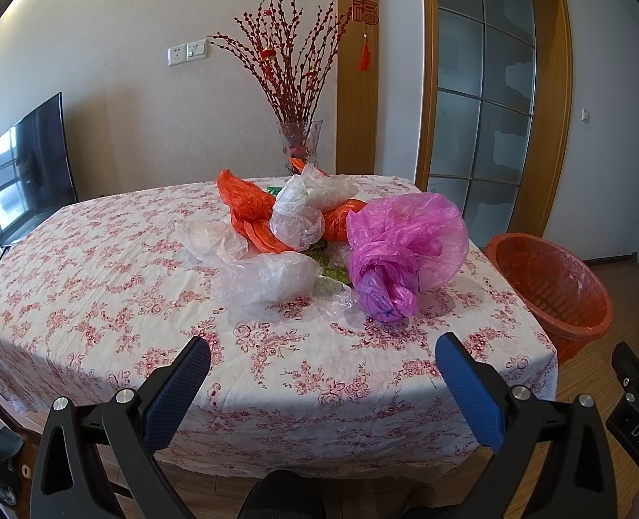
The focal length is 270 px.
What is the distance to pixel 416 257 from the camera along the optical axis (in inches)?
9.84

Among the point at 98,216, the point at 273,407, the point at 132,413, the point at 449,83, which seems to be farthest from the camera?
the point at 449,83

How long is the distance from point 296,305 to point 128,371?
0.624 ft

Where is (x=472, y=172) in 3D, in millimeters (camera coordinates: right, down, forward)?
(945, -537, 1424)

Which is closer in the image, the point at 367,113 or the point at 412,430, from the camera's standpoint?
the point at 412,430

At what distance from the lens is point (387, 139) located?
1029 mm

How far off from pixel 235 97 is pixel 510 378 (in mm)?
1152

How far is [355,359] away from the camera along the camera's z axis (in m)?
0.226

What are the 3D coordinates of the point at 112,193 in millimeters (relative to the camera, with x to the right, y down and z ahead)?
(-1040, -331, 1036)

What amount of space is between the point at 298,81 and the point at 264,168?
484 millimetres

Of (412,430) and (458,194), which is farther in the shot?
(458,194)

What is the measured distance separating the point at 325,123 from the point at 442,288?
34.91 inches

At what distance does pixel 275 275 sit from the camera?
0.256m

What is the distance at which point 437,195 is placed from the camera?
28.3cm

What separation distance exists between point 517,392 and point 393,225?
232 millimetres

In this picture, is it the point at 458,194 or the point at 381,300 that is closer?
the point at 381,300

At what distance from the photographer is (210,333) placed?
246 millimetres

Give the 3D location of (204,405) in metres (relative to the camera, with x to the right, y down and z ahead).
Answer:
(-0.097, 0.123, 0.190)

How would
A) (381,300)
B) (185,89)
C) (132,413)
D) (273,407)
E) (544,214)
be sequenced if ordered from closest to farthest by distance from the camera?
(132,413) → (273,407) → (381,300) → (185,89) → (544,214)

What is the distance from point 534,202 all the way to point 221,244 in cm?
185.1

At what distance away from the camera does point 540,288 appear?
1.500 feet

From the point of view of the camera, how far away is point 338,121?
96.3cm

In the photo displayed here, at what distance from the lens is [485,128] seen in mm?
1262
